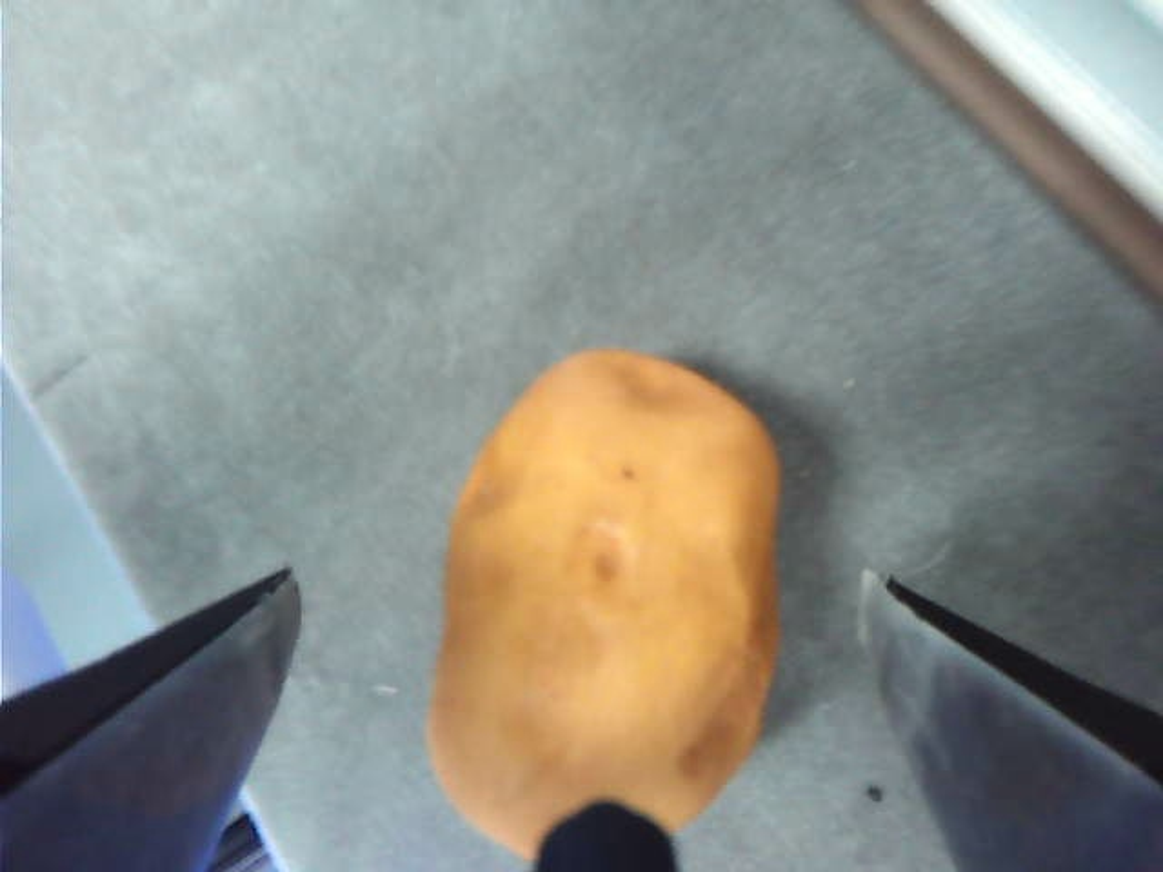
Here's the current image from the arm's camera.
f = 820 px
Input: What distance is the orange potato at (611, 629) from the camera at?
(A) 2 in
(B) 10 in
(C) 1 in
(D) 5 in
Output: D
